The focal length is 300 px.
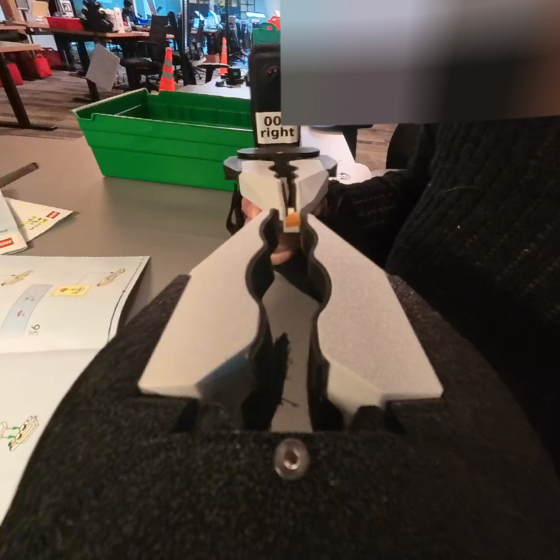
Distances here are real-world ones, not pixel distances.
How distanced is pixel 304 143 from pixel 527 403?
88.0 cm

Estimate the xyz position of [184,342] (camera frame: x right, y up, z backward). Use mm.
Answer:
(-23, -14, -77)

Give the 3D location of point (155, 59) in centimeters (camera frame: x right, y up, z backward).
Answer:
(-158.1, 282.7, -361.3)

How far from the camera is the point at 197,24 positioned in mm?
4516

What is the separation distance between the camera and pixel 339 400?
0.248 feet

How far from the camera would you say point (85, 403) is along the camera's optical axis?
6.5cm

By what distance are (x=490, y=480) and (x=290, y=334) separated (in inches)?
8.92

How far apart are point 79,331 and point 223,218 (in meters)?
0.220

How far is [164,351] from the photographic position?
0.075 m

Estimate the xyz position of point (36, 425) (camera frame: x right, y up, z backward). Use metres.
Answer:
(-0.150, -0.087, -0.205)

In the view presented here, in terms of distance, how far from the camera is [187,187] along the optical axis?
18.90 inches

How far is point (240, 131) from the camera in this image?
39.7 centimetres

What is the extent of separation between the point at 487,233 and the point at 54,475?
0.641 feet

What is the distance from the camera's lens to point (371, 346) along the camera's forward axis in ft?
0.245

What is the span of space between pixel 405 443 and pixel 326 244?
0.224 ft

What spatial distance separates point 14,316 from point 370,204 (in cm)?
36.2

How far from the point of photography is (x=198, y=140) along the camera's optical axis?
16.41 inches

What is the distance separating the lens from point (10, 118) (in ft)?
9.795
